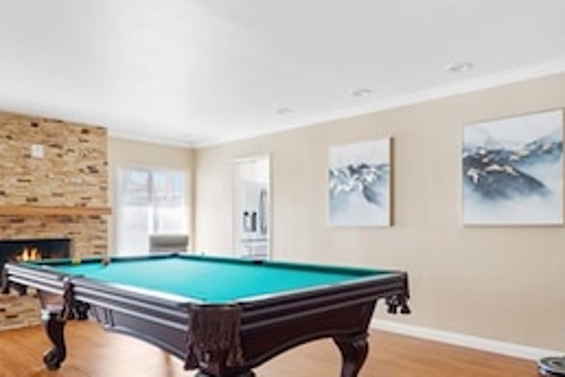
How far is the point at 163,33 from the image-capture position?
355cm

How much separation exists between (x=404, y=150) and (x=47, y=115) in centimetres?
444

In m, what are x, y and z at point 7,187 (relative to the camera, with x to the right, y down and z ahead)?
(-3.21, 0.03, 5.98)

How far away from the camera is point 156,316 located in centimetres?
229

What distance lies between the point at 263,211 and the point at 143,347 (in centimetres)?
370

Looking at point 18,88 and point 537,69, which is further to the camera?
point 18,88

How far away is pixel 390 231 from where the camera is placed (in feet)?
16.5

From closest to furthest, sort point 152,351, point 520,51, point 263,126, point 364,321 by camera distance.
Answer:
point 364,321 → point 520,51 → point 152,351 → point 263,126

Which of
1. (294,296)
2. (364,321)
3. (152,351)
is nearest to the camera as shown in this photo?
(294,296)

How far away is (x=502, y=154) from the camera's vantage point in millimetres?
4063

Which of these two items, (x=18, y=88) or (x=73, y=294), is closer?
(x=73, y=294)

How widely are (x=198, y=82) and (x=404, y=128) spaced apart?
2.13 metres

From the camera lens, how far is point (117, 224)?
7091 millimetres

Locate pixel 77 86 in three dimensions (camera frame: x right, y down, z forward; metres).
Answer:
(-1.96, -0.96, 4.93)

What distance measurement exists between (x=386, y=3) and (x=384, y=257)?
9.41 feet

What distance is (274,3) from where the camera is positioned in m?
3.01

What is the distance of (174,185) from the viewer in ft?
25.4

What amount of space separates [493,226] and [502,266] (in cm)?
36

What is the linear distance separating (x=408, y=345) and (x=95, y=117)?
15.6 ft

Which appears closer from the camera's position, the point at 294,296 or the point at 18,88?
the point at 294,296

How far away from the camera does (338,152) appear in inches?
219

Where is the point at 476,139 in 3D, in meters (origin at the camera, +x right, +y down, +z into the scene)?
(1.83, -0.44, 4.26)

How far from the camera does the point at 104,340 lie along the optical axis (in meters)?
4.85
